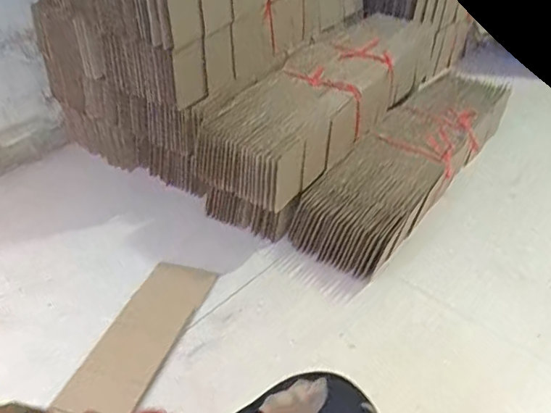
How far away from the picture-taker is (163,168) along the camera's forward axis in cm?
136.4

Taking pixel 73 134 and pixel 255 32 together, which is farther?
pixel 73 134

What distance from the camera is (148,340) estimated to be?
1.076 meters

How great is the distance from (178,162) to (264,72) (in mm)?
290

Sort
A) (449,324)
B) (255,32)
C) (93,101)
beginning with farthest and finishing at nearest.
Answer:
(93,101) > (255,32) > (449,324)

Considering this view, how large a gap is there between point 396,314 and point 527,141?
2.191 ft

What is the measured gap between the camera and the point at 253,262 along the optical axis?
1.145 metres

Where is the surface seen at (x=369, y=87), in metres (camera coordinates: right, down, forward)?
(0.209, -0.265, 1.246)

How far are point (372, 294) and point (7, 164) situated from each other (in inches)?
40.14

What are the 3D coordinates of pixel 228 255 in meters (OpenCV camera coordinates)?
(-0.109, 0.113, 1.290)

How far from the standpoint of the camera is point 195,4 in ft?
3.475

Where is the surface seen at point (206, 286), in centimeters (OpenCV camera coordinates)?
(-14.0, 16.2, 113.4)

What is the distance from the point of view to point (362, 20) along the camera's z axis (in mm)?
1491

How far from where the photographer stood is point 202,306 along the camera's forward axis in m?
1.070

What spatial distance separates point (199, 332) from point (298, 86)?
1.755ft

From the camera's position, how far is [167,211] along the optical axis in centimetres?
127.3

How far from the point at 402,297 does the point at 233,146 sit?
1.434 ft

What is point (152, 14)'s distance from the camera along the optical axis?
103.1cm

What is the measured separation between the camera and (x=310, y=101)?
1.120 m

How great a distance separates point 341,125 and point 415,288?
35.5 cm

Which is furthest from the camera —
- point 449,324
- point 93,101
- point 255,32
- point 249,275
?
point 93,101

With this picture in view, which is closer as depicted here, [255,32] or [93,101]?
[255,32]
